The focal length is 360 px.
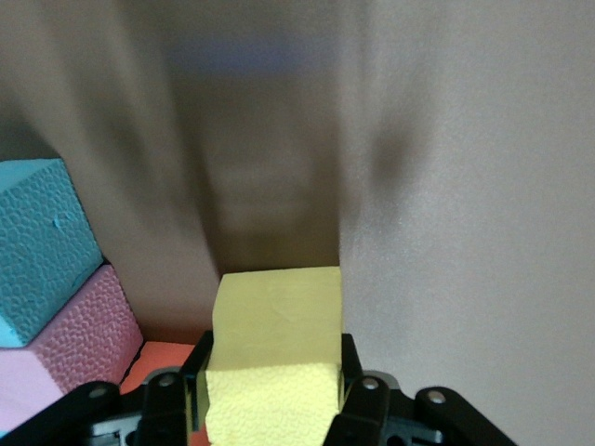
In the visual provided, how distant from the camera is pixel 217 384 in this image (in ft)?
0.42

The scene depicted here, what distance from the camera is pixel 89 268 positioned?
0.18m

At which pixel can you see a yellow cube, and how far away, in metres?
[274,358], 0.129 metres

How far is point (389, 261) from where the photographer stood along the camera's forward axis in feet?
0.58

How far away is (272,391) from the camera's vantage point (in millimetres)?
129

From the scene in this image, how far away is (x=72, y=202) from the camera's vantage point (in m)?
0.17

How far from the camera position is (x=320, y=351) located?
13.1 cm

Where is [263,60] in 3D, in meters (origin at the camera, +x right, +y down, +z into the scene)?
(-0.014, -0.062, 0.134)

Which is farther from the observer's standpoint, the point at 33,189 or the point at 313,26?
the point at 33,189

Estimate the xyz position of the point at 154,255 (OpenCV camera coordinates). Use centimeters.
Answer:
(-7.6, 1.5, 18.8)

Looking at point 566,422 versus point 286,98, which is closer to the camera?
point 286,98

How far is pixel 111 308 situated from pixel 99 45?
129 millimetres

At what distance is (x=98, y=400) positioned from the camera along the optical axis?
0.343 ft

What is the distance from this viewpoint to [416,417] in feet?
0.35

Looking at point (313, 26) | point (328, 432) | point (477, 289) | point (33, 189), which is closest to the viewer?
point (328, 432)

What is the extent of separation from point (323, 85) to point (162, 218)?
99 millimetres

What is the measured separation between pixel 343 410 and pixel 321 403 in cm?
3.3

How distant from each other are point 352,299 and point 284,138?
0.09 m
